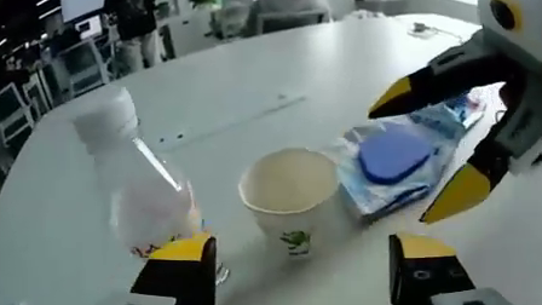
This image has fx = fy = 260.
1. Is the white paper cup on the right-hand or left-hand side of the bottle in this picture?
right
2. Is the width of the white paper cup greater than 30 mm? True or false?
true
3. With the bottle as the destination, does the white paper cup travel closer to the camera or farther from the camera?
closer
